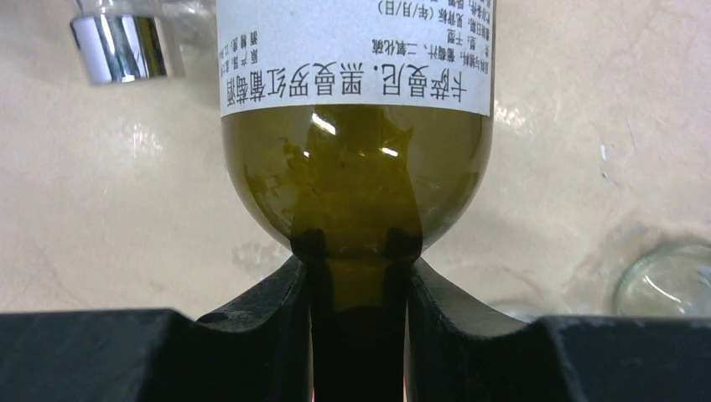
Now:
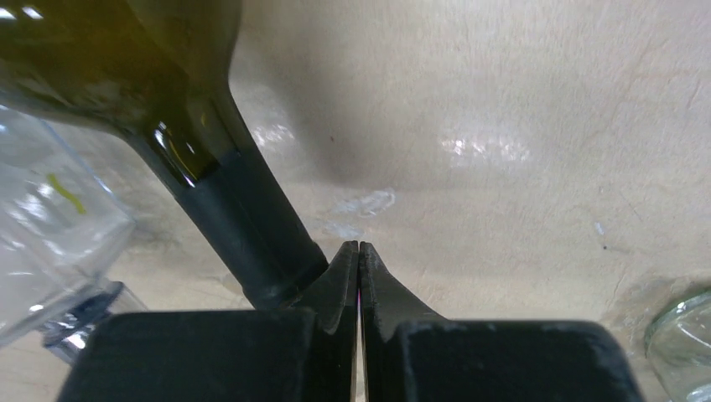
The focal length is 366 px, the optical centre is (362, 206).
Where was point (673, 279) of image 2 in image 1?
[648, 227]
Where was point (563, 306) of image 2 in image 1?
[555, 237]
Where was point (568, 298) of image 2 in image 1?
[561, 228]
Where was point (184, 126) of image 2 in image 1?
moved
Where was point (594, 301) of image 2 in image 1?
[582, 237]
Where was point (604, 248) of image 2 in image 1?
[603, 176]
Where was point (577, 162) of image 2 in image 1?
[601, 75]
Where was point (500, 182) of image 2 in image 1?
[539, 76]
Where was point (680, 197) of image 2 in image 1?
[668, 137]
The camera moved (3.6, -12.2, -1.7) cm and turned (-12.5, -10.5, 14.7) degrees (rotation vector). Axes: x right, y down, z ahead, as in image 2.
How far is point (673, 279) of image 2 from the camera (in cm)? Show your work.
Match in image 1: (648, 227)
Lens distortion: small
Without the rotation = (648, 227) rotated by (12.5, 10.5, -14.7) degrees = (773, 42)
Disparity in y = 42 - 279 = -237 px
Pixels from centre = 42 - 206 = -164 px
Depth = (focal length * move down - pixels from centre * move ahead) / disparity = (366 * (-12.2) - (-164) * (-1.7)) / (-237) = (-4465.2 - 278.8) / (-237) = -4744 / (-237) = 20.0 cm
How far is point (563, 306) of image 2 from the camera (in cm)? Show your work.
Match in image 1: (555, 237)
Lens distortion: small
Without the rotation = (555, 237) rotated by (12.5, 10.5, -14.7) degrees = (647, 89)
Disparity in y = 89 - 306 = -217 px
Pixels from centre = 89 - 206 = -117 px
Depth = (focal length * move down - pixels from centre * move ahead) / disparity = (366 * (-12.2) - (-117) * (-1.7)) / (-217) = (-4465.2 - 198.9) / (-217) = -4664.1 / (-217) = 21.5 cm
